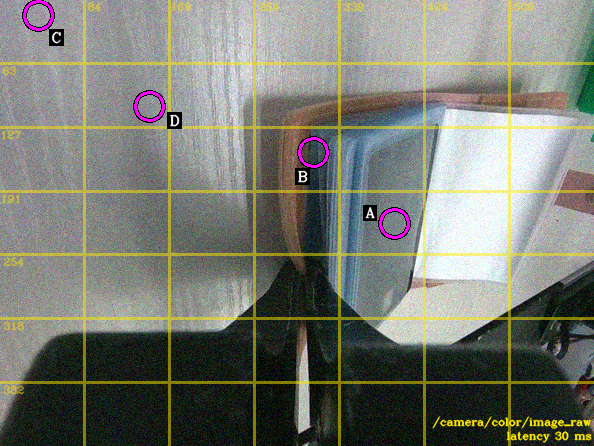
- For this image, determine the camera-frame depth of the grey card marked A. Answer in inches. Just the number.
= 5.5
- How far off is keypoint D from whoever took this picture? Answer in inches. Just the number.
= 3.7
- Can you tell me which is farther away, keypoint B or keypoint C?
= keypoint B
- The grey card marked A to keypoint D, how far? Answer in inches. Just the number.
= 3.7
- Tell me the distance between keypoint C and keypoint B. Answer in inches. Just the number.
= 2.9
